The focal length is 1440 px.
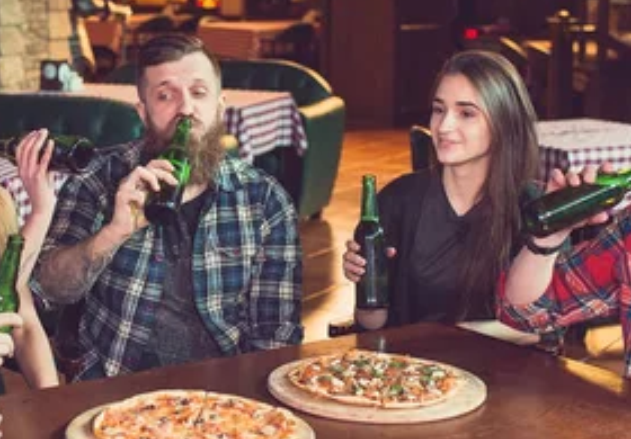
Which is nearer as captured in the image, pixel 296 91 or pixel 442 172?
pixel 442 172

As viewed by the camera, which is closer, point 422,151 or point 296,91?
point 422,151

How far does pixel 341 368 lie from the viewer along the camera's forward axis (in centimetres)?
234

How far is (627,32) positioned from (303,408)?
724 centimetres

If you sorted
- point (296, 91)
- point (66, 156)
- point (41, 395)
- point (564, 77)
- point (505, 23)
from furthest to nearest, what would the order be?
point (505, 23) → point (564, 77) → point (296, 91) → point (66, 156) → point (41, 395)

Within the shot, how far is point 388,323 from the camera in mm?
3121

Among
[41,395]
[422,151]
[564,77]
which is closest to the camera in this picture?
[41,395]

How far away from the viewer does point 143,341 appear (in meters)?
2.94

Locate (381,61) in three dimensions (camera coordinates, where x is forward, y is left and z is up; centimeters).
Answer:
(1275, -58, 138)

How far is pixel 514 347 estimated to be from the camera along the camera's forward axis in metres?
2.61

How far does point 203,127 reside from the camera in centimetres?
294

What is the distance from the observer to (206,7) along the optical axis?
52.0 ft

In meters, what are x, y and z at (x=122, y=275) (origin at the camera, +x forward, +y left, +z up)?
(2.96, 0.40, -0.12)

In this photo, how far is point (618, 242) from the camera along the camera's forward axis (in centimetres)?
260

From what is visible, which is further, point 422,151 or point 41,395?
point 422,151

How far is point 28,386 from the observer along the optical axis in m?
3.10

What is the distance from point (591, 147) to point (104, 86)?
2836 millimetres

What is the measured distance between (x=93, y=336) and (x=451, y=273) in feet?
2.52

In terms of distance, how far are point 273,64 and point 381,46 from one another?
5.04m

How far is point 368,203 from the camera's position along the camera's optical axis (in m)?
2.82

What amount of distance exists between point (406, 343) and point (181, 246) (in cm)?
57

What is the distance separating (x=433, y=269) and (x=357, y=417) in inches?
39.7

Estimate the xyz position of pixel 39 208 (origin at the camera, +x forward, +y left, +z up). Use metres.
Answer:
(2.78, 0.54, 0.02)
